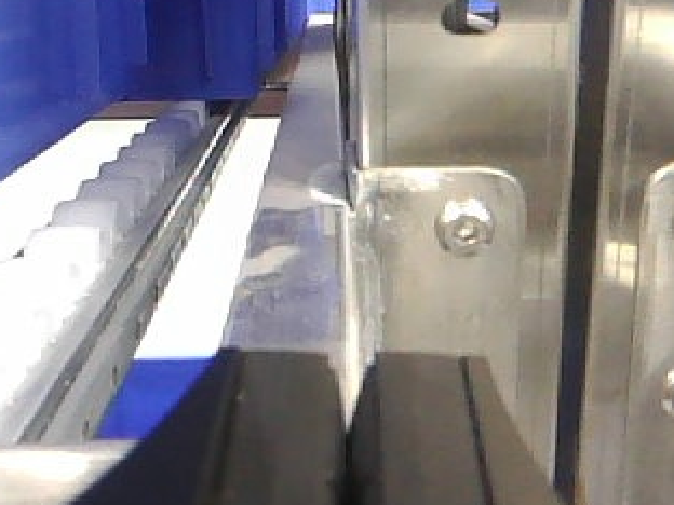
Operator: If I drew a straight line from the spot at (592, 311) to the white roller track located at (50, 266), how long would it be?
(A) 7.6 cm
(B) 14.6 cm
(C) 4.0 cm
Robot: B
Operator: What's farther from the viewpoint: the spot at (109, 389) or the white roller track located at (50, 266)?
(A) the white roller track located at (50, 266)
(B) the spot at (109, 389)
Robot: B
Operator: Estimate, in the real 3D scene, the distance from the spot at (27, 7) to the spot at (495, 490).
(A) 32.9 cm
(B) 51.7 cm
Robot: A
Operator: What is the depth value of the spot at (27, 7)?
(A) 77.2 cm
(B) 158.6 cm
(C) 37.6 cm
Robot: C
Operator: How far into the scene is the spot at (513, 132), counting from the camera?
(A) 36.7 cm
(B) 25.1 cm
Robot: B
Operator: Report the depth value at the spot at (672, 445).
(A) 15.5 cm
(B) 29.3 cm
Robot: B
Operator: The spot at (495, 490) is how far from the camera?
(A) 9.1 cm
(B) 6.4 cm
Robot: A
